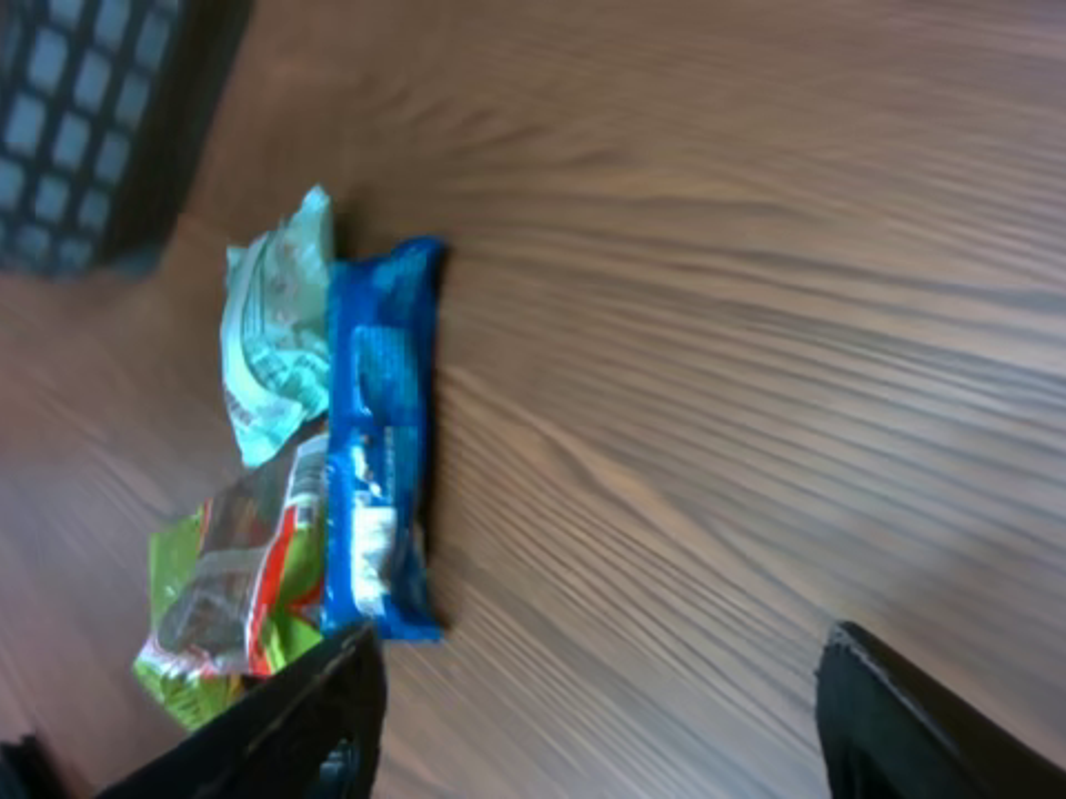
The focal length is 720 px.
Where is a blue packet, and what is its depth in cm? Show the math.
Pixel: (385, 287)
Endpoints: (381, 637), (384, 256)
Apparent size = sqrt((384 - 381)^2 + (637 - 256)^2) = 381 px
True size ≈ 17.1 cm
Depth = focal length * true size / apparent size = 720 * 17.1 / 381 = 32.3 cm
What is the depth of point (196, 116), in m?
0.46
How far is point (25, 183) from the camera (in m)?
0.40
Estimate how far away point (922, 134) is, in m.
0.25
